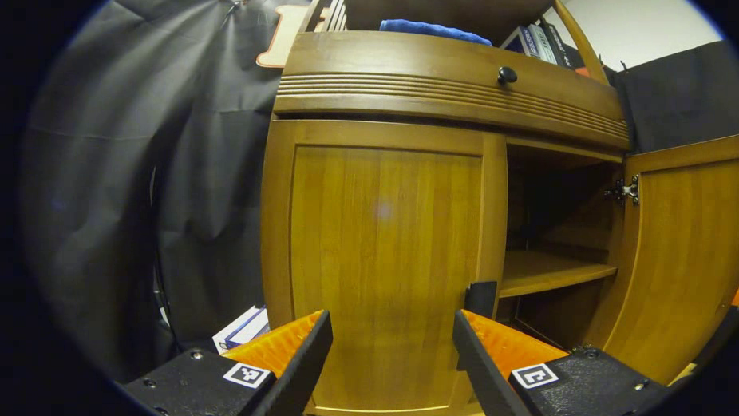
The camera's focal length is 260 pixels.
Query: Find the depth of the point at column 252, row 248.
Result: ~61.8 centimeters
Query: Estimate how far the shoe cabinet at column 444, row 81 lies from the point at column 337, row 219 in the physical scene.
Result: ~20.8 centimeters
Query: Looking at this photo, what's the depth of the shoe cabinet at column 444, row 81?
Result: ~24.5 centimeters
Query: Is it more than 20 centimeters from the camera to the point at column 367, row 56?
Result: yes
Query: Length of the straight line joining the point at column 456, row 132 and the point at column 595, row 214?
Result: ~35.1 centimeters
